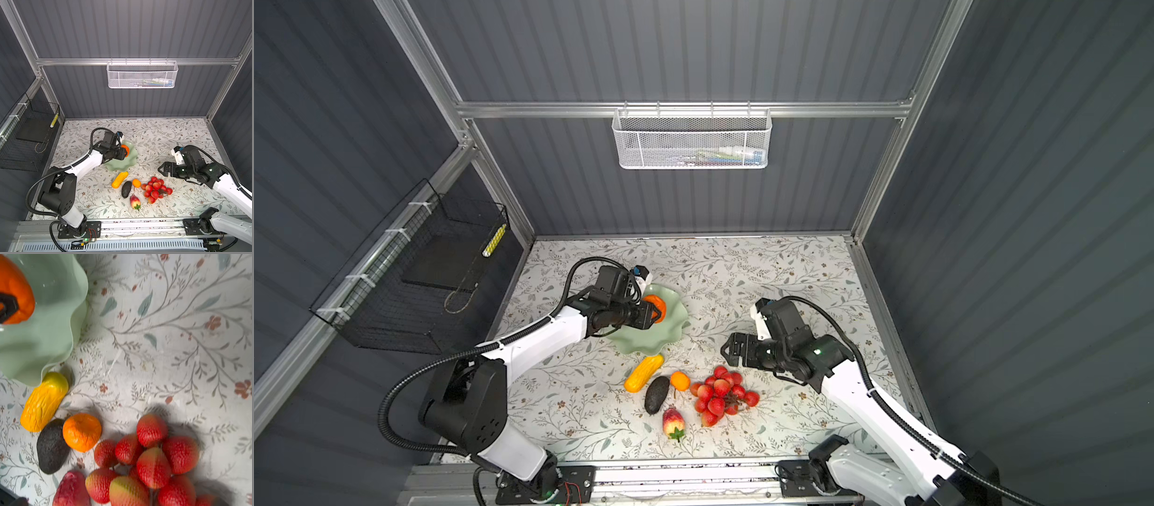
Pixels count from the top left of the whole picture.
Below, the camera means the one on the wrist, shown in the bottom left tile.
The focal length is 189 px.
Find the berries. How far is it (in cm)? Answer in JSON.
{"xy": [152, 466], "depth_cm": 18.5}
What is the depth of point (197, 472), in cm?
22.0
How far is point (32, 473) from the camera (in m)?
0.38
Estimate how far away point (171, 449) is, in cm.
20.4
